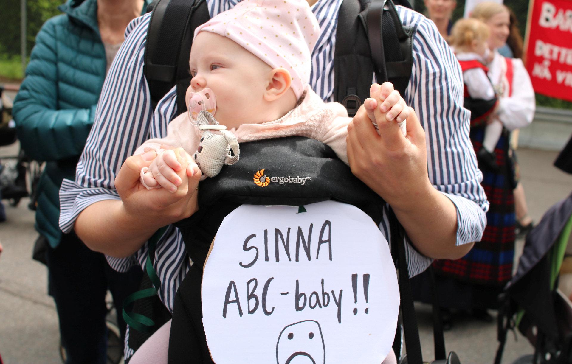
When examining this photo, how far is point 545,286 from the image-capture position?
2.65 metres

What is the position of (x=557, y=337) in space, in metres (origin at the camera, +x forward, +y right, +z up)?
(2.52, 1.20, -0.69)

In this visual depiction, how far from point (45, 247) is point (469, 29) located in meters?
3.30

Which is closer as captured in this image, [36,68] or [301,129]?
[301,129]

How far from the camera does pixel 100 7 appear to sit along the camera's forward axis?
8.88 ft

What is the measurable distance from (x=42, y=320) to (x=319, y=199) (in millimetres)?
3359

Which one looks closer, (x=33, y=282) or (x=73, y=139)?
(x=73, y=139)

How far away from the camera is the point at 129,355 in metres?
1.43

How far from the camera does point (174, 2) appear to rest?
135 cm

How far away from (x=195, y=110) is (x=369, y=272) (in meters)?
0.47

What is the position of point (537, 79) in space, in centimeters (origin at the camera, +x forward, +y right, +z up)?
(692, 305, 124)

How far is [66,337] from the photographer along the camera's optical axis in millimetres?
2604

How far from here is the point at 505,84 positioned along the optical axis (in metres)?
4.51

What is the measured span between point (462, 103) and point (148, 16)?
31.0 inches

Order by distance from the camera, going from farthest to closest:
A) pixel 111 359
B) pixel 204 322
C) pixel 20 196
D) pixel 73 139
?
pixel 20 196 → pixel 111 359 → pixel 73 139 → pixel 204 322

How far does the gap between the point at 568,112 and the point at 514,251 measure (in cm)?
700

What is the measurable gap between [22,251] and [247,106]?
447cm

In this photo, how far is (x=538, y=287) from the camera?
8.78 feet

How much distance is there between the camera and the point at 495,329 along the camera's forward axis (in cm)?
395

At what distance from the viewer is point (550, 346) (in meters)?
2.59

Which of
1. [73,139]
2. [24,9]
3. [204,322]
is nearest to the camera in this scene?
[204,322]

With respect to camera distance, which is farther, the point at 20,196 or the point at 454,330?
the point at 20,196

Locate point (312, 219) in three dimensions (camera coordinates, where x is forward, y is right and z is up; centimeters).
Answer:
(113, 5, -8)
